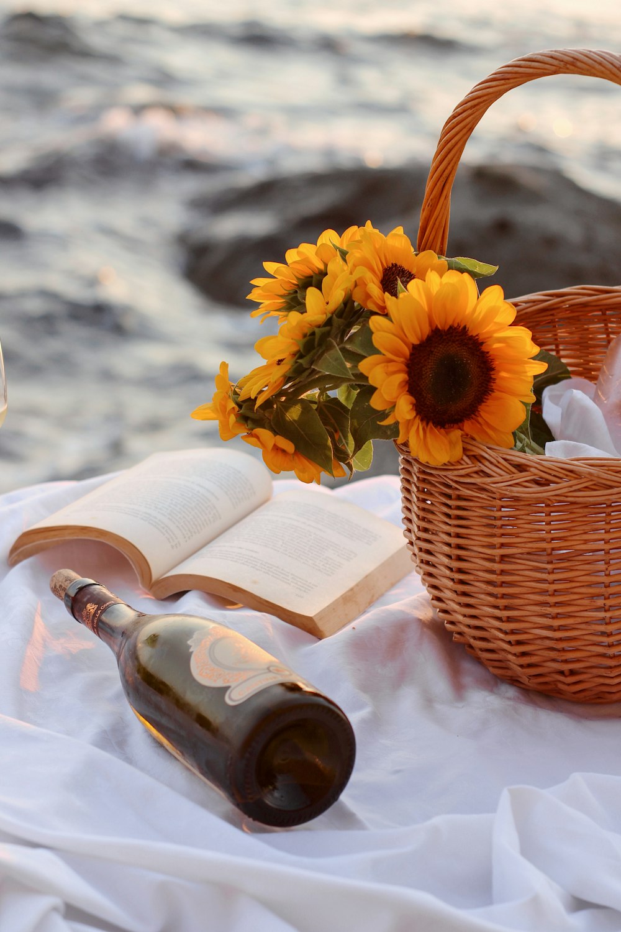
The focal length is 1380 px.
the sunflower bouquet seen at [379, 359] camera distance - 79.4 cm
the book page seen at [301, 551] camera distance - 105.4 cm
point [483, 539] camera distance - 85.3 cm
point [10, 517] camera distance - 115.0 cm
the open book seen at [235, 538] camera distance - 108.2 cm
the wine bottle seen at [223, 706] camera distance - 74.7 cm
